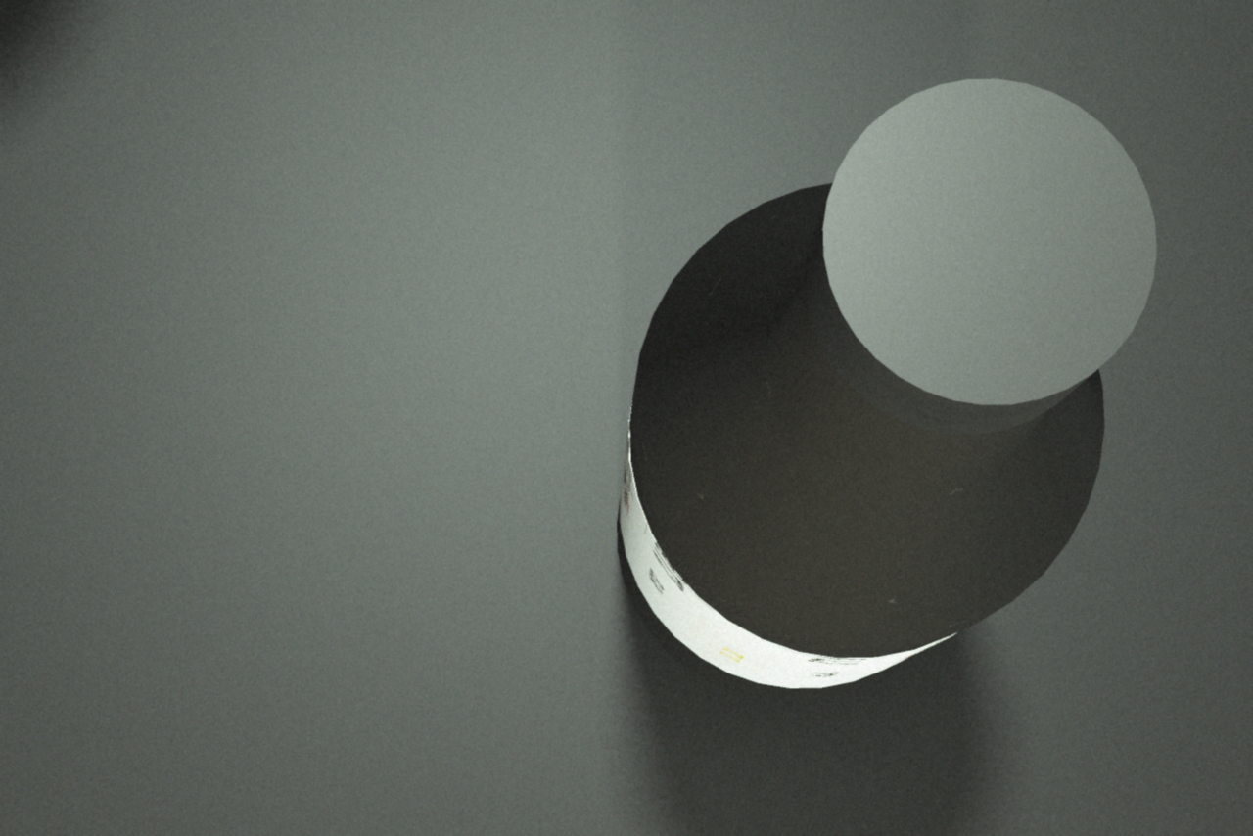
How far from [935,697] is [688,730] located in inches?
1.77

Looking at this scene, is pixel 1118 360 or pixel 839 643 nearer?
pixel 839 643

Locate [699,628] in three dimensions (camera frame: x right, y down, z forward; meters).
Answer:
(0.011, 0.031, 0.366)

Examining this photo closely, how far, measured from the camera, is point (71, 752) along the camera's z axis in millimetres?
440

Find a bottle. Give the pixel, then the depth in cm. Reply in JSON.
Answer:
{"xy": [883, 393], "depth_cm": 22.8}

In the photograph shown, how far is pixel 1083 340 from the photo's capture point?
0.719ft

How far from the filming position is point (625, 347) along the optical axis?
454 mm

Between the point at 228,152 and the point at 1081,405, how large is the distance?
0.214m

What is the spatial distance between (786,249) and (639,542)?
89mm

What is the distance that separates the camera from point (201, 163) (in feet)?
1.501

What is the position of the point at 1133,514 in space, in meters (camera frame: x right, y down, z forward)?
(0.093, 0.018, 0.450)

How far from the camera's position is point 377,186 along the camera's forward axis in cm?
45.7

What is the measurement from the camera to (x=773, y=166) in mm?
460

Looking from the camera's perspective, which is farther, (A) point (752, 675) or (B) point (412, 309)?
(B) point (412, 309)

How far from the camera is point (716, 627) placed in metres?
0.347

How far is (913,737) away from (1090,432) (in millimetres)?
151

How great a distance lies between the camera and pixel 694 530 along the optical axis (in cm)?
30.3

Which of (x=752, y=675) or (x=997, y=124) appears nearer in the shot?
(x=997, y=124)
